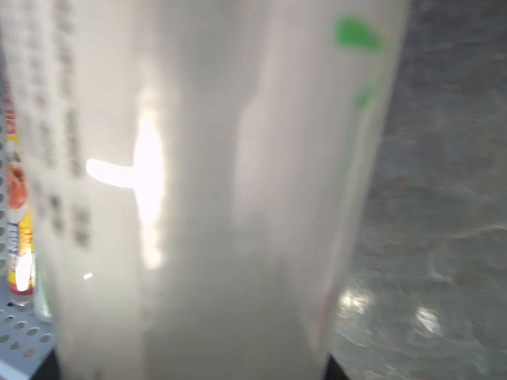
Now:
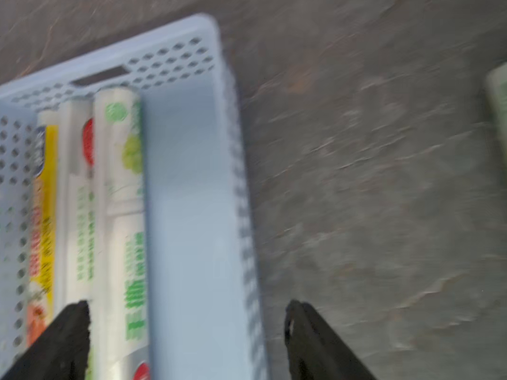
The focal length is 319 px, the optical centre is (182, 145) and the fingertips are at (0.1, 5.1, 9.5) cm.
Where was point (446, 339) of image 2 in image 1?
[501, 280]
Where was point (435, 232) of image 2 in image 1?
out of view
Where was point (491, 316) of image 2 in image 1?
out of view
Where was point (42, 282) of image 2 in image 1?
[17, 143]
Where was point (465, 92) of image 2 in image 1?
out of view
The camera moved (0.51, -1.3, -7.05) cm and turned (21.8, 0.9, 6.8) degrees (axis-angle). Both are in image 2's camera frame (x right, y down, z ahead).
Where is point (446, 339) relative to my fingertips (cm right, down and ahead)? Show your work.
In image 1: (501, 280)
Lens distortion: small
Without the rotation = (501, 280) rotated by (-21.8, -0.9, -6.8) degrees = (596, 401)
Shift in x = 596 - 446 = 150 px
Pixels from centre = 596 - 182 = 414 px
Depth = (focal length · move right - pixels from centre · move ahead) / shift = (319 · 0.51 - 414 · (-7.05)) / 150 = (162.69 - (-2918.7)) / 150 = 3081.39 / 150 = 20.5 cm
Right of the camera ≈ 17.0 cm
Down from the camera ≈ 11.7 cm
Offset = (right, down, depth) - fingertips = (17.0, 11.7, 20.5) - (0.1, 5.1, 9.5) = (16.9, 6.6, 11.0) cm
Between the fingers? no
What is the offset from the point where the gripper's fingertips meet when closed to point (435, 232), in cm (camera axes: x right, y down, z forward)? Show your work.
In image 1: out of view, so can't triangulate
Depth by eye ≈ 22.6 cm
Right of the camera ≈ 18.0 cm
Down from the camera ≈ 5.8 cm
Offset = (right, down, depth) - fingertips = (18.0, 5.8, 22.6) - (0.1, 5.1, 9.5) = (17.9, 0.7, 13.1) cm
Between the fingers? no
